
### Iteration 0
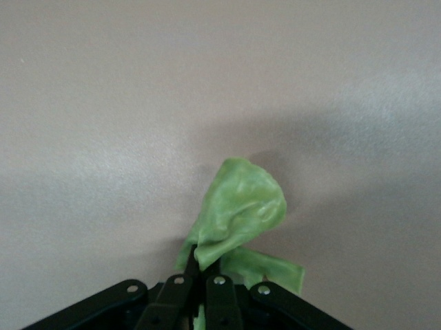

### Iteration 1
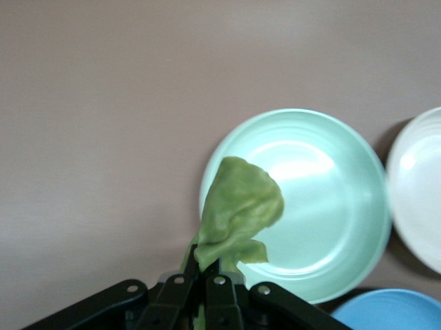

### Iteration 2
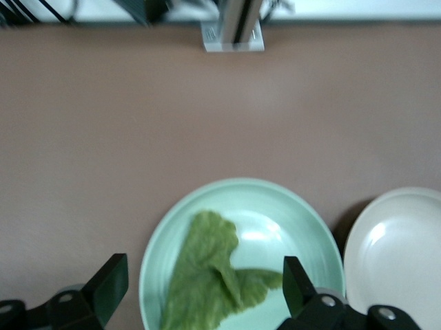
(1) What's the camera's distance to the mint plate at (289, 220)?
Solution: 279 mm
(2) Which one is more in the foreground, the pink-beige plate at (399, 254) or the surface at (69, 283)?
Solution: the surface at (69, 283)
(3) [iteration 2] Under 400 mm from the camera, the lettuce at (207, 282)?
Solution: yes
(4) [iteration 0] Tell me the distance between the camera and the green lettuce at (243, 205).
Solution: 139 mm
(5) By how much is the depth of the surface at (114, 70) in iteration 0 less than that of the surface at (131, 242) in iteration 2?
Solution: 106 mm
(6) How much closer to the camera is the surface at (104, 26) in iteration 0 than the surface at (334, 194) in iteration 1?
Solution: 129 mm
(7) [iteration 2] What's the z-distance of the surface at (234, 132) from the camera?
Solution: 316 mm
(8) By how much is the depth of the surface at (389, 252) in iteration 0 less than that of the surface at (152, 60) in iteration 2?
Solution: 162 mm
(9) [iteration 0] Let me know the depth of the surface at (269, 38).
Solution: 160 mm
